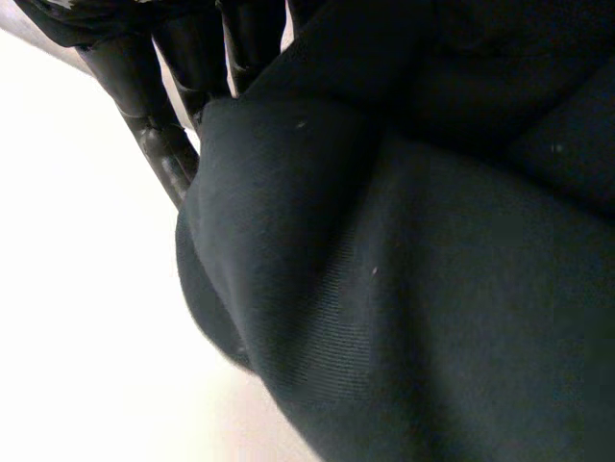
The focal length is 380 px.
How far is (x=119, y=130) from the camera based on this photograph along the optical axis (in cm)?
48.4

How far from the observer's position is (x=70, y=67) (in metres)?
0.503

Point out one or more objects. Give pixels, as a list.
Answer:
- dark garment (404, 270)

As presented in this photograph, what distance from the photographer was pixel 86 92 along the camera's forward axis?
49.3 cm
